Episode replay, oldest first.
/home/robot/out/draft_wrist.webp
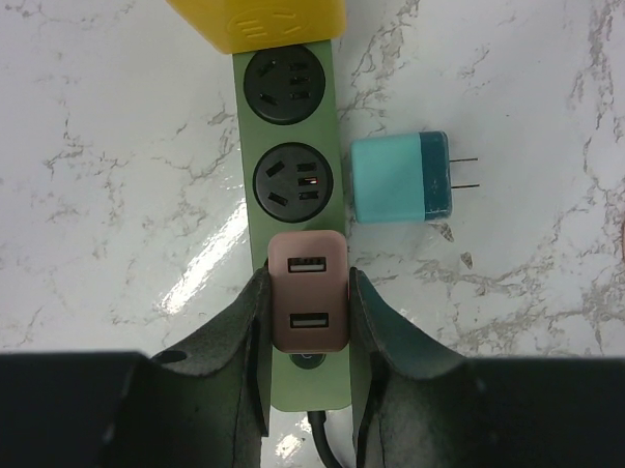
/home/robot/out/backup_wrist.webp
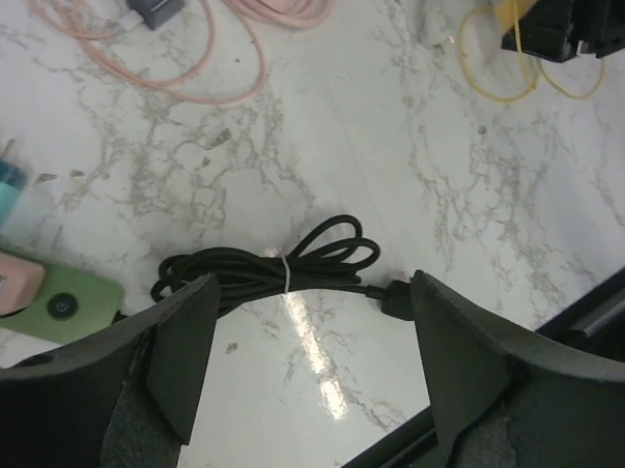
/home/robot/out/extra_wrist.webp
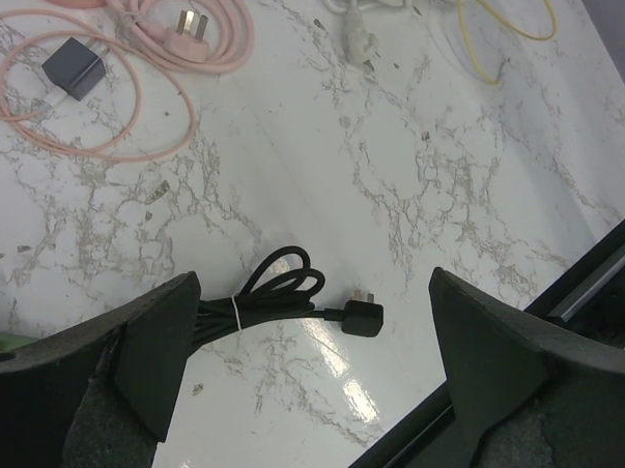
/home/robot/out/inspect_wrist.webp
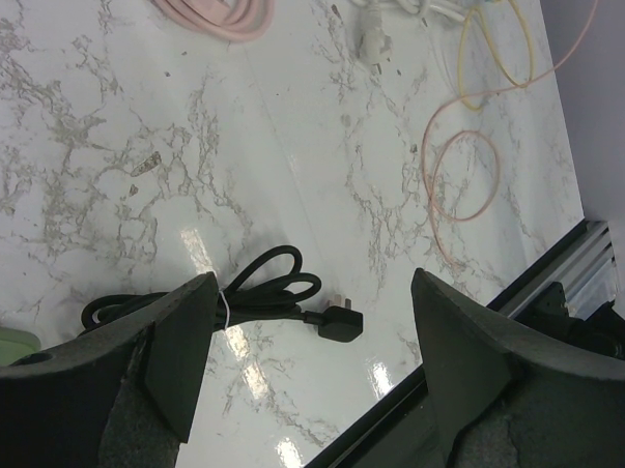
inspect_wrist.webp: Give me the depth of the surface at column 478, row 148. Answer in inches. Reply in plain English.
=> 20.3 inches.
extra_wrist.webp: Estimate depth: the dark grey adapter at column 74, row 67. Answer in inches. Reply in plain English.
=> Roughly 12.2 inches.
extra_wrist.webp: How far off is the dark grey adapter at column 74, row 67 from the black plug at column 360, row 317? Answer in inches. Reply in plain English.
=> They're about 12.0 inches apart.
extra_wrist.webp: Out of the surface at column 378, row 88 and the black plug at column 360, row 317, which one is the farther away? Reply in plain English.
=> It would be the surface at column 378, row 88.
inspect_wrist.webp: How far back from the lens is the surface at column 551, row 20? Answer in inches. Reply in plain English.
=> It's about 24.9 inches away.
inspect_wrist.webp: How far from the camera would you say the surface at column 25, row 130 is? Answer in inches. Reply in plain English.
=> 10.2 inches or so.
